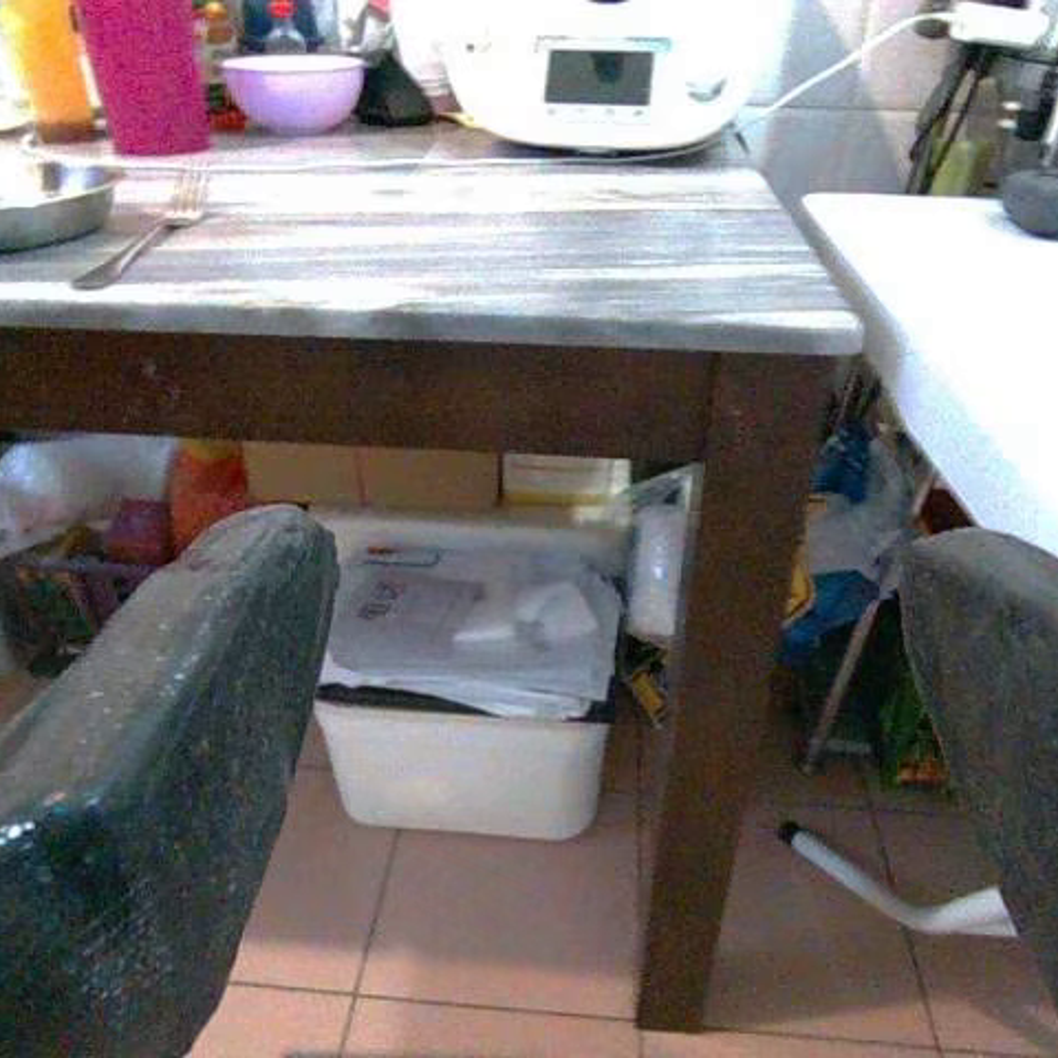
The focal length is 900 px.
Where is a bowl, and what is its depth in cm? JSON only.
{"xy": [287, 93], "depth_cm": 84.7}
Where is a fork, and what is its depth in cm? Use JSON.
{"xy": [188, 197], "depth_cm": 63.0}
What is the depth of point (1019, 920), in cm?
8.0
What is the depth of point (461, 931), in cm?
92.5
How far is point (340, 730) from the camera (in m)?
0.93
